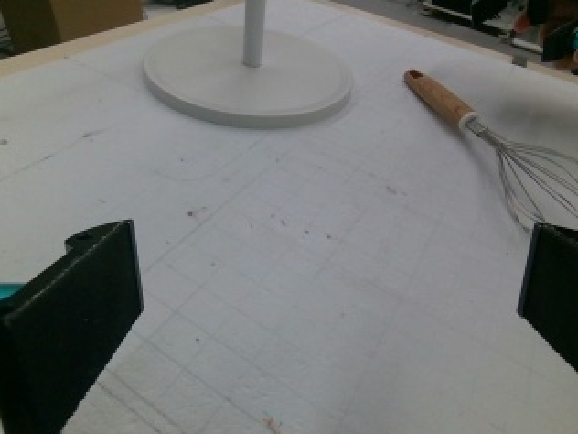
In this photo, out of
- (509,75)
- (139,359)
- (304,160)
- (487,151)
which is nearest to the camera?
(139,359)

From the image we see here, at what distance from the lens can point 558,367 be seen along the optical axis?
20.5cm

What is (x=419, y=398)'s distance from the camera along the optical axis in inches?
7.25

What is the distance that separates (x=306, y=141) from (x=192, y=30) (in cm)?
22.8

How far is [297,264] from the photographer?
23.4cm

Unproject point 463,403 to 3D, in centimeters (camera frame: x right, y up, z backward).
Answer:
(8.2, -8.7, -18.5)

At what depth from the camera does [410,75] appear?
1.423ft

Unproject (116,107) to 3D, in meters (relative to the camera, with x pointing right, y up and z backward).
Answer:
(-0.146, 0.093, -0.335)

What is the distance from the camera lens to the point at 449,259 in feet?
0.830

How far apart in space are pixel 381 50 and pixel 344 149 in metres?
0.252

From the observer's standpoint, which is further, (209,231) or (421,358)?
(209,231)

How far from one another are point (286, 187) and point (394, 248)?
0.282 feet

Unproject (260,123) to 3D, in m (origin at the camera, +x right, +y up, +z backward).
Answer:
(-0.024, 0.079, -0.335)

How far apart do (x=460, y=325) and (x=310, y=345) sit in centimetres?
8.6

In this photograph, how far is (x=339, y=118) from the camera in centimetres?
36.8

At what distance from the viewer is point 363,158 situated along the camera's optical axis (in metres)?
0.324

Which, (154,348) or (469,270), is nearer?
(154,348)

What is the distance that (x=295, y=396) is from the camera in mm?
178

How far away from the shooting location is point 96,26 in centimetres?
160.9

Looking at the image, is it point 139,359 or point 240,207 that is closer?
point 139,359

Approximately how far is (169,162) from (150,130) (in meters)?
0.044

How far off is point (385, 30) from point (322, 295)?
493 mm

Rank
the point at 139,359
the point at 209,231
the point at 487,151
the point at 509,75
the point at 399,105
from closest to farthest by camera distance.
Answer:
the point at 139,359 → the point at 209,231 → the point at 487,151 → the point at 399,105 → the point at 509,75
